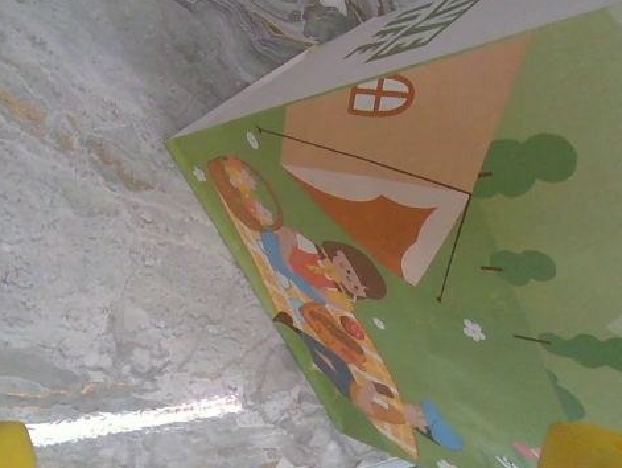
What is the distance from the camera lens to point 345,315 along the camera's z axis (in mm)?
225

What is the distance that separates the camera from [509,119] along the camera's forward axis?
12.0 cm

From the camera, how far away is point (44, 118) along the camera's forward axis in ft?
0.689

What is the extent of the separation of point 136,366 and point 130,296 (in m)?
0.034

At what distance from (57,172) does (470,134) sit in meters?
0.169

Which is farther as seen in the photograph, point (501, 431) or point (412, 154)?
point (501, 431)

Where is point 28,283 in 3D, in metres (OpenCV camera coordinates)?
(-0.118, 0.020, 0.207)

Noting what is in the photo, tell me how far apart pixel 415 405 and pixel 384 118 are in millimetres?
138

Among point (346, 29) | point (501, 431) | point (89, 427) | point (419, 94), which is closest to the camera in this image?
point (419, 94)

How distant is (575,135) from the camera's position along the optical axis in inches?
4.39

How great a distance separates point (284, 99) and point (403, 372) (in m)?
0.121

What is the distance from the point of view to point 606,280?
0.125m

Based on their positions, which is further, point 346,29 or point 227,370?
point 346,29

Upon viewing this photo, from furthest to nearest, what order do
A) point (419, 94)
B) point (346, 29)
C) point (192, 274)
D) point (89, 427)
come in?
point (346, 29) > point (192, 274) > point (89, 427) > point (419, 94)

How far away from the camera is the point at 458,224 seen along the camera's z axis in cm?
14.7

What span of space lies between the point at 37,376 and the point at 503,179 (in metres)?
0.196

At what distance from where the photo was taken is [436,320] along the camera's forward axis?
7.02 inches

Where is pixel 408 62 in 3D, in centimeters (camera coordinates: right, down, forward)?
(2.6, -4.5, 14.0)

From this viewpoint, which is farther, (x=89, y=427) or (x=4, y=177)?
(x=89, y=427)

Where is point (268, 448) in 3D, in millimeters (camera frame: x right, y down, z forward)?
(-24, 123, 290)

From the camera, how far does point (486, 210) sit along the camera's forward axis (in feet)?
0.451

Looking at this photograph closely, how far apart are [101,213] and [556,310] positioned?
0.600 ft

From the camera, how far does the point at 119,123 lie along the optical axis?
0.231m
